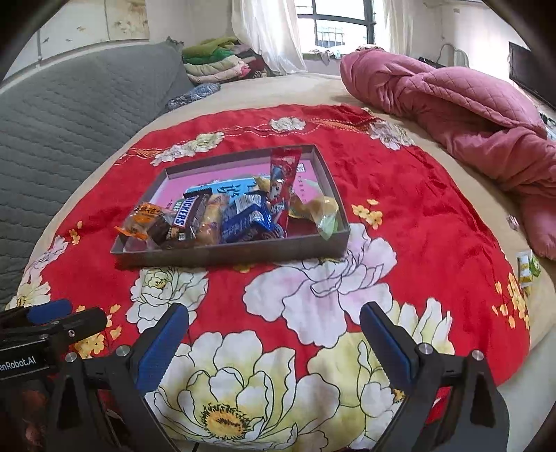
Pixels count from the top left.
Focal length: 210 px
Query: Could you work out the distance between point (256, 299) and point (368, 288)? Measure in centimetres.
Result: Around 10.9 cm.
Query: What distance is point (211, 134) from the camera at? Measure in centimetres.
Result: Around 51.4 cm.
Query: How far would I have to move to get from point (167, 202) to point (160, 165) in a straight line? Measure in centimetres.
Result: Around 17.4 cm.
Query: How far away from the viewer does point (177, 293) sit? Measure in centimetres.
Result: Around 21.2 cm.
